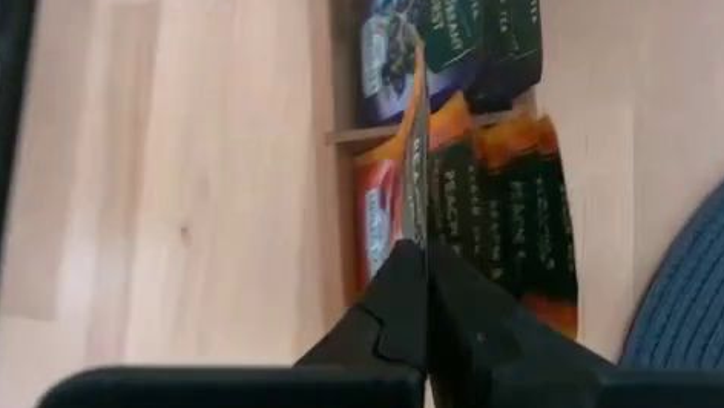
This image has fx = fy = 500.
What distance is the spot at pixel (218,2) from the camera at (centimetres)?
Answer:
26.0
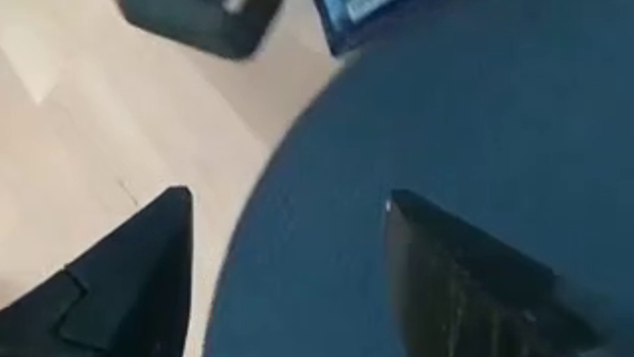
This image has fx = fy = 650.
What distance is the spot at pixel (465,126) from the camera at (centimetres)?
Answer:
27.4
